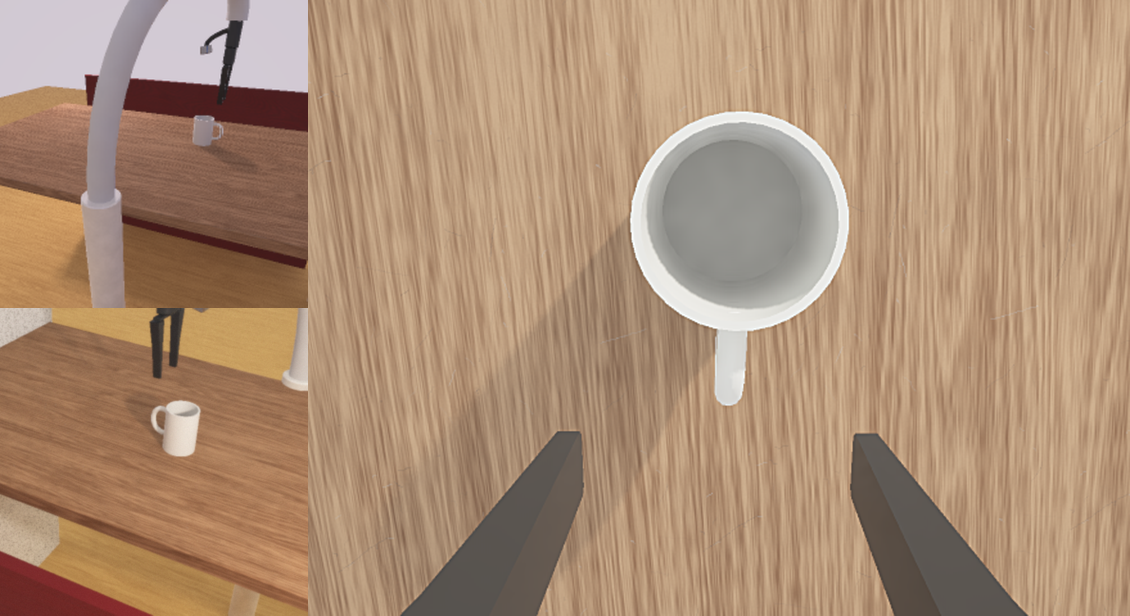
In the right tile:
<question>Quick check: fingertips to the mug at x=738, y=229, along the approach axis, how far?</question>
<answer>151 millimetres</answer>
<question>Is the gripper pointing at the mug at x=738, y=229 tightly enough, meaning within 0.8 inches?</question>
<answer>no</answer>
